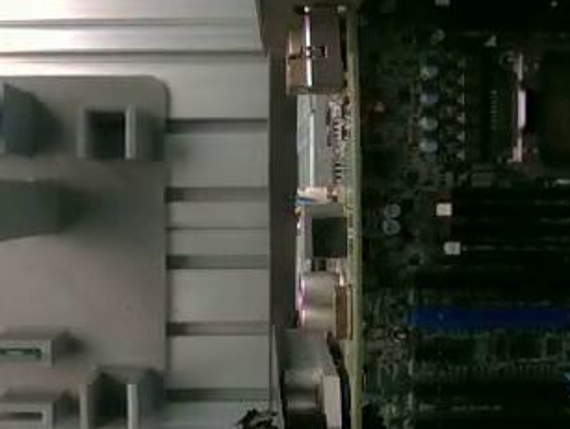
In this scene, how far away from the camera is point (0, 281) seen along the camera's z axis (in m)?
0.42

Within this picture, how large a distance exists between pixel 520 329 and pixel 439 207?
8.9 cm

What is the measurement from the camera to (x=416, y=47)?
410 millimetres

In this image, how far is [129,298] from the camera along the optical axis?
42.6 centimetres

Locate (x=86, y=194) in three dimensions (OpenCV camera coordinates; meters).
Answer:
(-0.116, -0.012, 0.425)

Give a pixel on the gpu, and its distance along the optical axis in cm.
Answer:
(333, 426), 13.0 cm

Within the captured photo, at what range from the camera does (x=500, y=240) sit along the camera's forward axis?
16.20 inches

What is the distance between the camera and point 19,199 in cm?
35.5

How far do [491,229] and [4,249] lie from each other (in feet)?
0.92

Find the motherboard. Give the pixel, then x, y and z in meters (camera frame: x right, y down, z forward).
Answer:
(524, 259), at (0.135, 0.025, 0.413)

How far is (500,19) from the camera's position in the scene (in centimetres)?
41.0

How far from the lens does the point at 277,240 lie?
0.42 meters

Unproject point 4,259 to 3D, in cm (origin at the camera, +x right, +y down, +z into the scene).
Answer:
(-16.4, 2.6, 42.4)

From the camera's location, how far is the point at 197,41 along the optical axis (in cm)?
42.9

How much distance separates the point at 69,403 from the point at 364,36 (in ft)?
0.88

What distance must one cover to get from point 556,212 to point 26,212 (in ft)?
0.94
